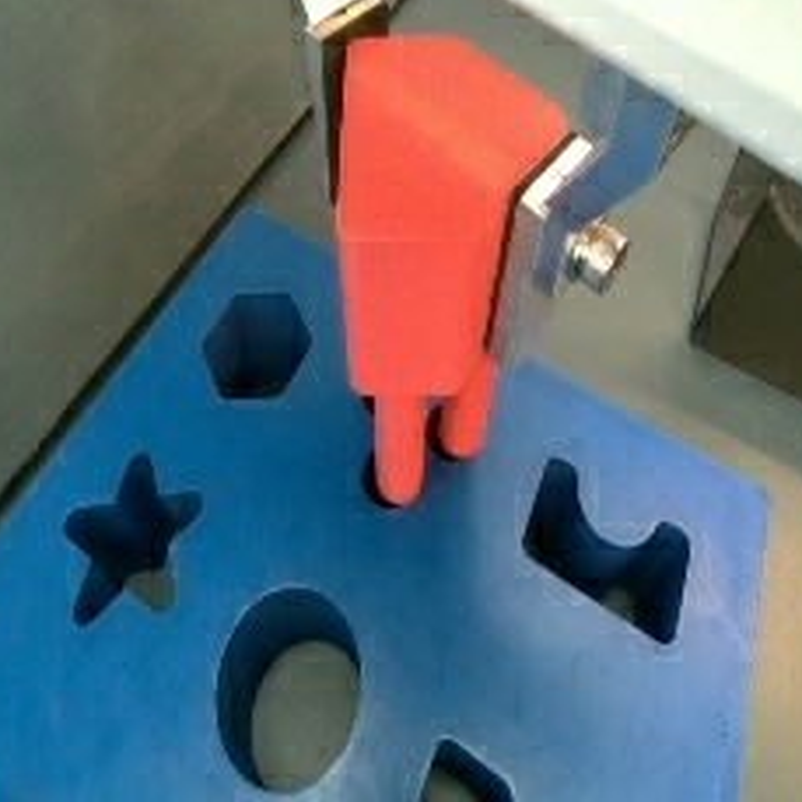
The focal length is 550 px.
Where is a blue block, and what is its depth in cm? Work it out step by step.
Position in the image: (229, 450)
Edges: (19, 506), (765, 506)
Apparent size = 765 - 19 = 746 px
True size ≈ 26.1 cm
Distance from the camera = focal length · true size / apparent size = 550 · 26.1 / 746 = 19.2 cm
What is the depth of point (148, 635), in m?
0.171
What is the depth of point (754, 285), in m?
0.248
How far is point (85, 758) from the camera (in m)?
0.156
